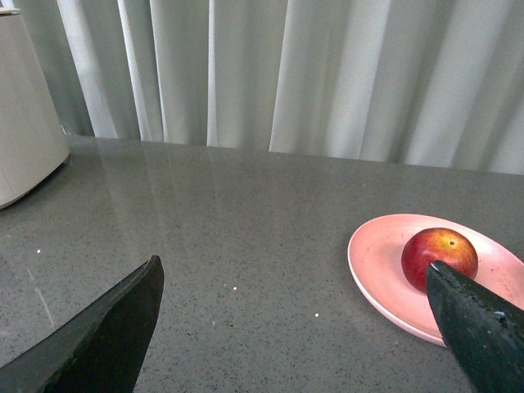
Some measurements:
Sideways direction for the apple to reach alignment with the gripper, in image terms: left.
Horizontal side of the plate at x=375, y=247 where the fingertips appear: left
